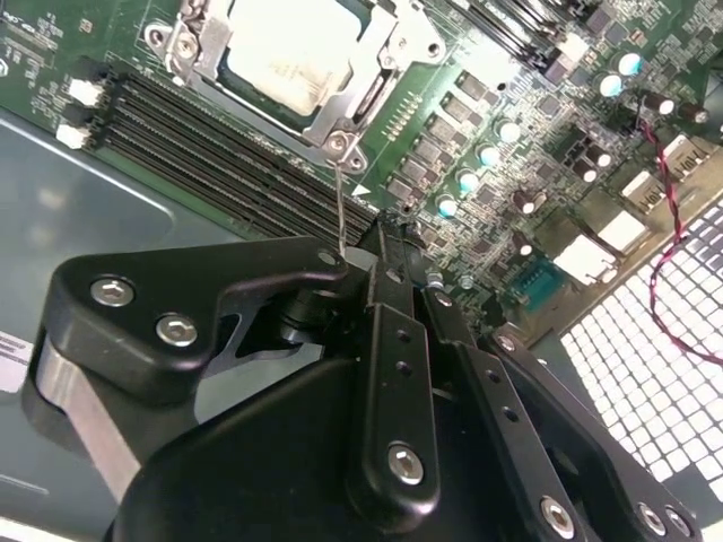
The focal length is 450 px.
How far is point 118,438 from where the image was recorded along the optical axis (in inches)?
2.46

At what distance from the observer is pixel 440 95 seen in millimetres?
185

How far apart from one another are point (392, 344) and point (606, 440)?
0.050m

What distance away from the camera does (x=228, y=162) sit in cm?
20.0

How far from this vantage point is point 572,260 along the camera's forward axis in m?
0.192

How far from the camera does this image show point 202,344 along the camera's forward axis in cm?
7.0

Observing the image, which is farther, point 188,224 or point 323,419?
point 188,224

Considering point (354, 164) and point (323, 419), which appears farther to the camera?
point (354, 164)

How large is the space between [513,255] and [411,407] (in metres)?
0.168

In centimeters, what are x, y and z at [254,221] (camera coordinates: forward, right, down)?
(21.6, -5.0, -2.3)

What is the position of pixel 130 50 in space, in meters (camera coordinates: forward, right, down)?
(0.178, -0.092, -0.088)

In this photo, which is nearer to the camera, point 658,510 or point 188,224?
point 658,510

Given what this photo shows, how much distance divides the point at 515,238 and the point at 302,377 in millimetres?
164

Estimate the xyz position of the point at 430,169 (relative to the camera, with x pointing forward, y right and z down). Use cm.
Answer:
(20.0, 3.2, -4.4)

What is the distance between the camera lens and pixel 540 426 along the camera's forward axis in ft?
0.325

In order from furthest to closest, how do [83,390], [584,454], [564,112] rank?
[564,112], [584,454], [83,390]

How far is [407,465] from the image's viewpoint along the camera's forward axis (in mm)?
63

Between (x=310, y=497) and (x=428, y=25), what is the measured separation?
16.9 centimetres

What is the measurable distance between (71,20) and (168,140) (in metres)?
0.055

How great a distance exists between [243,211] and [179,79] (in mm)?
62

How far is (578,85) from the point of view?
181 millimetres

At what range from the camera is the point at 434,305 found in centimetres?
12.0

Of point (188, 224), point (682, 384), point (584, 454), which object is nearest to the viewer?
point (584, 454)
